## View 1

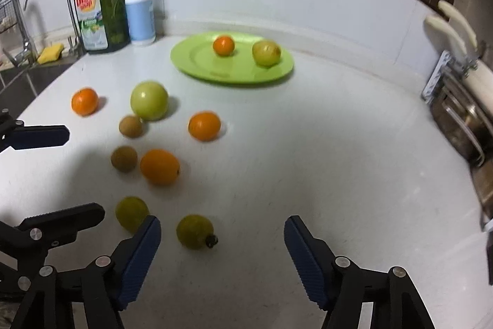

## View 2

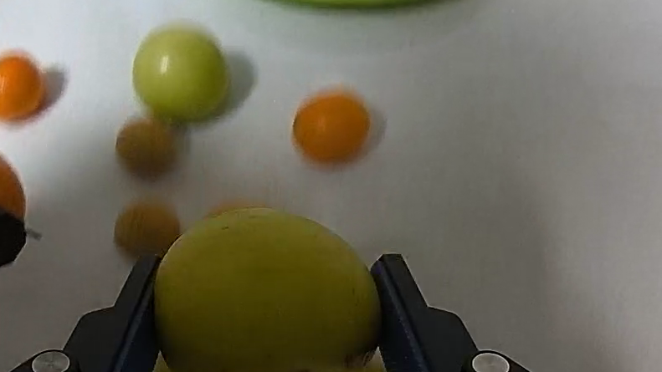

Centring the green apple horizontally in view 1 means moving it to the right.
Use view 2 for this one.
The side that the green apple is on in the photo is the left.
